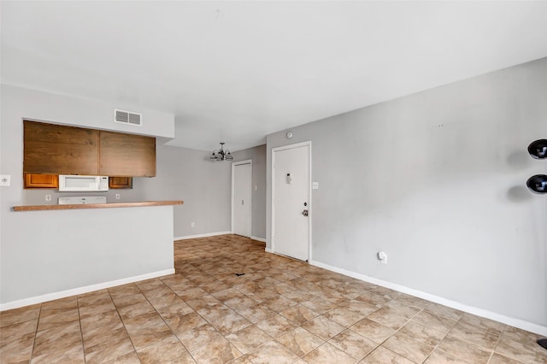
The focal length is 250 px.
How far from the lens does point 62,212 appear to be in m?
3.08

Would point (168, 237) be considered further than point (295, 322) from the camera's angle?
Yes

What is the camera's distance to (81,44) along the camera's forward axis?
2047 millimetres

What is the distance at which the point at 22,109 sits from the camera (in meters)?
2.88

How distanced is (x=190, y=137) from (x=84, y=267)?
3177mm

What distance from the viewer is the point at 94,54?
2199 millimetres

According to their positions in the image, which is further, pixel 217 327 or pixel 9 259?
pixel 9 259

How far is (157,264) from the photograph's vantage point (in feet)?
12.4

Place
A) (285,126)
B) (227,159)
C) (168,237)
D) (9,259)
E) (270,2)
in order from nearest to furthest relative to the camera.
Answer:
1. (270,2)
2. (9,259)
3. (168,237)
4. (285,126)
5. (227,159)

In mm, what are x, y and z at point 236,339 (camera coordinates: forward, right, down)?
(2125, -317, 1344)

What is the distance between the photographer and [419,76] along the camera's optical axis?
2660 mm

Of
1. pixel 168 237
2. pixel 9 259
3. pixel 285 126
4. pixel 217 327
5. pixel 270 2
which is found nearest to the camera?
pixel 270 2

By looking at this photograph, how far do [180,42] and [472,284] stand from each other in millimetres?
3642

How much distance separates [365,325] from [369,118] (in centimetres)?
260

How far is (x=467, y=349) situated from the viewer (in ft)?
6.64

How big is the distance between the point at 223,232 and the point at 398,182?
525 centimetres

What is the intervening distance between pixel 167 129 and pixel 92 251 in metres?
1.97

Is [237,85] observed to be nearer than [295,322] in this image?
No

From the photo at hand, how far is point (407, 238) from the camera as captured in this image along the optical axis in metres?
3.12

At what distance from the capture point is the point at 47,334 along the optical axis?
2223 millimetres

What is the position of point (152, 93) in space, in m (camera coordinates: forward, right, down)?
(3.08, -1.49, -1.09)

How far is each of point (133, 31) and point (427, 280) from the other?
382cm

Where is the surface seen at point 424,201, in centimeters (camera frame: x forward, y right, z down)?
(299, 181, 23)
